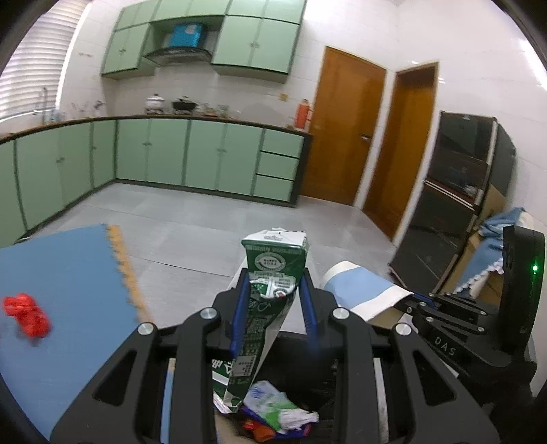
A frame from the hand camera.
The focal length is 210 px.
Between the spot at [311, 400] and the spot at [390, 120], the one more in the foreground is the spot at [311, 400].
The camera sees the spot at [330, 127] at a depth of 2.36 m.
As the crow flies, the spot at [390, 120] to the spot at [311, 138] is 1.28 m.
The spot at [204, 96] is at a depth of 2.09 m.
